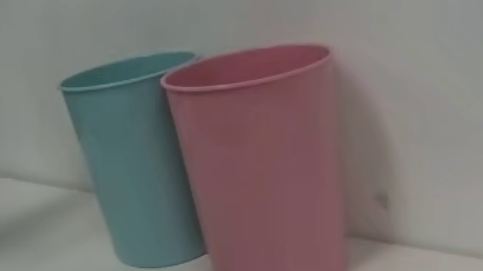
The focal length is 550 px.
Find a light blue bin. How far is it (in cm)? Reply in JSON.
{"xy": [137, 165], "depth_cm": 58.9}
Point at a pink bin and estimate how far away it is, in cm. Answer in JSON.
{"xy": [262, 180], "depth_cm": 48.2}
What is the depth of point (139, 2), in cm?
67.8
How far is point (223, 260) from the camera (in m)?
0.554
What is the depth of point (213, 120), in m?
0.468
